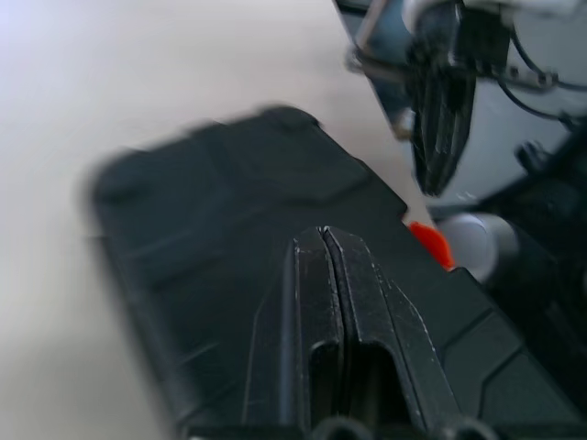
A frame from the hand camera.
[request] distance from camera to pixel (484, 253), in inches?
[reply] 16.2 inches
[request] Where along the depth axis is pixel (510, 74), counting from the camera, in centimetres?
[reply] 21.5 centimetres
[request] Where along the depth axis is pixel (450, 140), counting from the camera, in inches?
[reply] 8.5 inches
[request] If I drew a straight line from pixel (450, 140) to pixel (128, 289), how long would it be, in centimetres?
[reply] 19.0 centimetres
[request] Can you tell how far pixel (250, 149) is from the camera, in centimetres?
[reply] 20.8 centimetres
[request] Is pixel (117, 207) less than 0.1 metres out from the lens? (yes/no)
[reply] no
